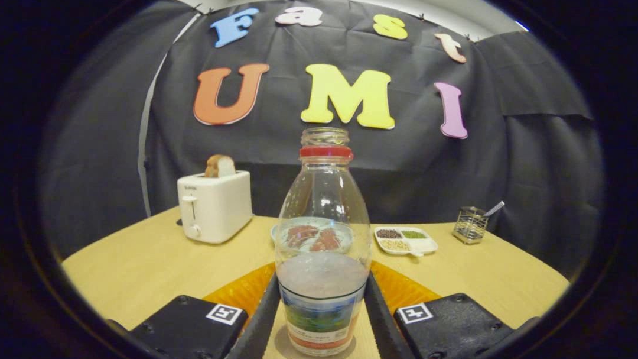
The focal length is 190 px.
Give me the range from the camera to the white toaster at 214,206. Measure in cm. The camera is 34.7 centimeters from the white toaster at 214,206.
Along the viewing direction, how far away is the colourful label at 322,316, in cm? The depth is 8.5 centimeters.
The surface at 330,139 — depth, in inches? 3.9 inches or so.
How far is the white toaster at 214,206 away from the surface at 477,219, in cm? Somewhere around 66.0 centimeters.
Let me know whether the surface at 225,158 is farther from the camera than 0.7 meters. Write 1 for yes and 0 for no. 0
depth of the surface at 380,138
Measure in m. The surface at 380,138 sits about 0.648 meters away.
